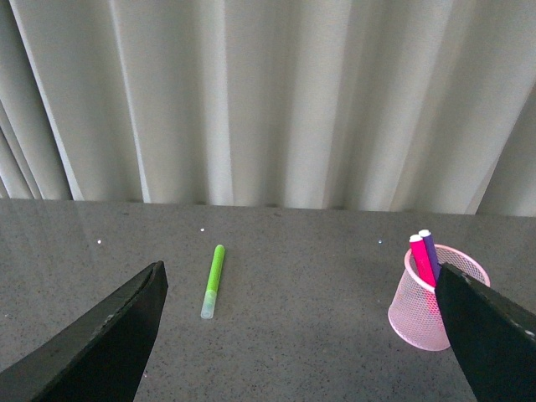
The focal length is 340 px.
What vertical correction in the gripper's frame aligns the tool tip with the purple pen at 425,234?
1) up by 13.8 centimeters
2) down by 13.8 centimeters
2) down by 13.8 centimeters

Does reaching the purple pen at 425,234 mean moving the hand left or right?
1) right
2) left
1) right

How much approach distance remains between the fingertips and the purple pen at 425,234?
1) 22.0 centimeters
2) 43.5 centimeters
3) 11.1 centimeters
1) 22.0 centimeters

